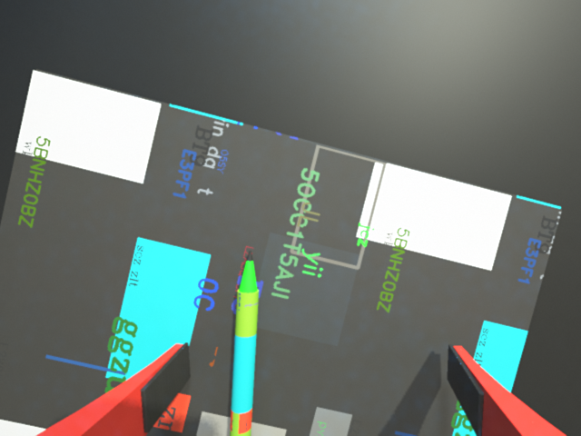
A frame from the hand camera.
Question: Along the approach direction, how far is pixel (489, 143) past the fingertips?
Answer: 0.027 m

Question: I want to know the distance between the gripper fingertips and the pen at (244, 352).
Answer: 0.029 m

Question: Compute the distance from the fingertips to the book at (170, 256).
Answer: 0.073 m

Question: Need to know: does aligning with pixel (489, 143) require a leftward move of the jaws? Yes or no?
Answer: No

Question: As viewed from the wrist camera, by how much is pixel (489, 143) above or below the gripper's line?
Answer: Up 0.089 m

